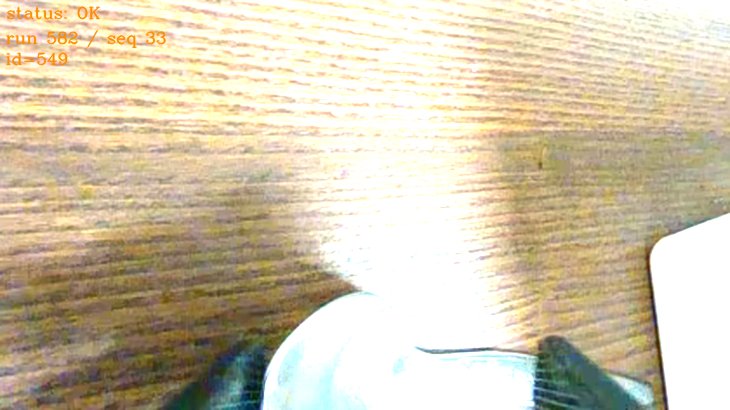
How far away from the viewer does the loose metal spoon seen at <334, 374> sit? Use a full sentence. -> Seen from the camera, the loose metal spoon seen at <334, 374> lies at a depth of 101 mm.
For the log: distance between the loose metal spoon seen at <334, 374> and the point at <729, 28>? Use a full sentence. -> A straight line from the loose metal spoon seen at <334, 374> to the point at <729, 28> would be 188 mm long.
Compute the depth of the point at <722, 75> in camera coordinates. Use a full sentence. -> Relative to the camera, the point at <722, 75> sits at a depth of 188 mm.
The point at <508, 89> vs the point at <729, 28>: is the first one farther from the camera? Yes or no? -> No.
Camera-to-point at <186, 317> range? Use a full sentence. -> The point at <186, 317> sits 102 mm from the camera.
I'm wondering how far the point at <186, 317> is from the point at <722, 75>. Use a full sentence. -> The Euclidean distance from the point at <722, 75> to the point at <186, 317> measures 191 mm.
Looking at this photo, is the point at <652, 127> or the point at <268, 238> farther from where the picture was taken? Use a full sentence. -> Checking the point at <652, 127> against the point at <268, 238>, the farther from the camera turns out to be the point at <652, 127>.
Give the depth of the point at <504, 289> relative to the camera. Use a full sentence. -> The distance from the camera to the point at <504, 289> is 137 mm.
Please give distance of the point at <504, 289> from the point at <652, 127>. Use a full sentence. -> Taking depth into account, the point at <504, 289> and the point at <652, 127> are 77 mm apart.
